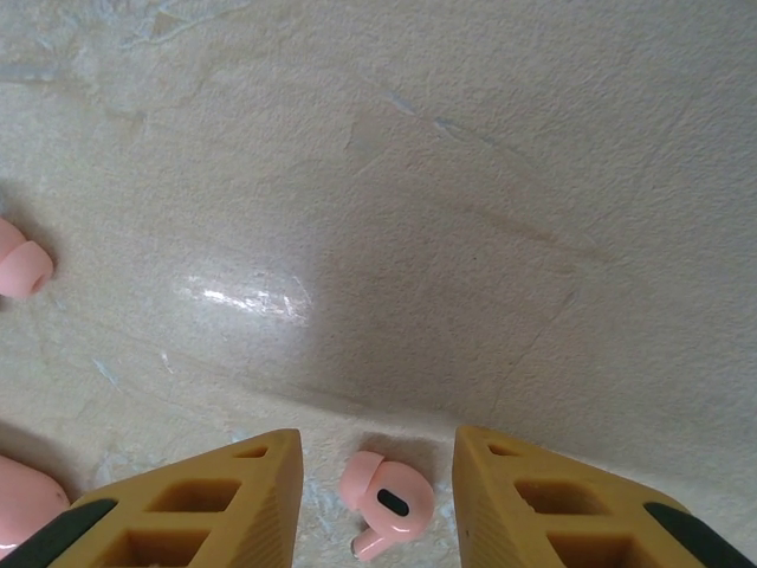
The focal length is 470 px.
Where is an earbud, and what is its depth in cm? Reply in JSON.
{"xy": [390, 494], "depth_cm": 10.1}
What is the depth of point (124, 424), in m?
0.123
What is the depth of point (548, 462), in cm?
7.6
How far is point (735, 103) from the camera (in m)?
0.072
